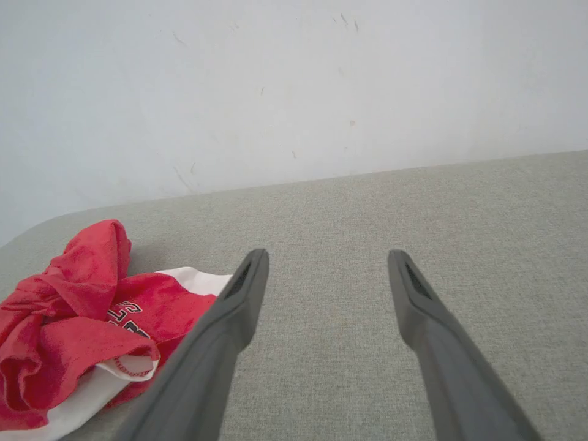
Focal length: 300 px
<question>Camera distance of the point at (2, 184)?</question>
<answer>approximately 798 millimeters</answer>
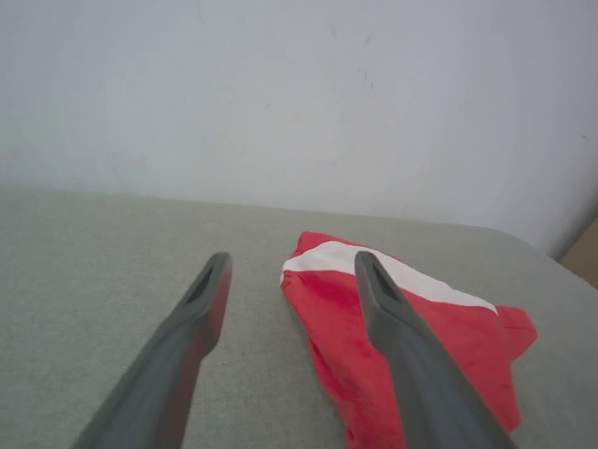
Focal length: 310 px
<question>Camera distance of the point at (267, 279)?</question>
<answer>approximately 305 millimeters</answer>
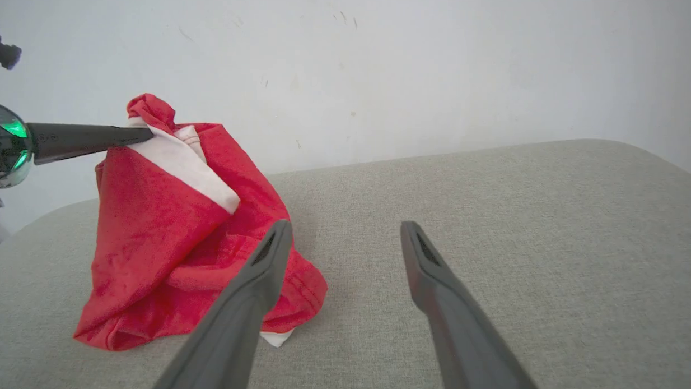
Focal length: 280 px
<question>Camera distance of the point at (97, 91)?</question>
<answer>approximately 537 millimeters</answer>
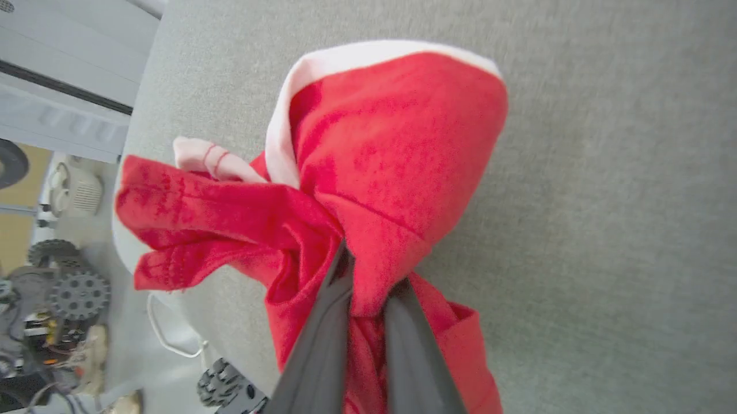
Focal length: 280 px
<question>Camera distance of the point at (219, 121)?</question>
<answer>approximately 275 millimeters</answer>
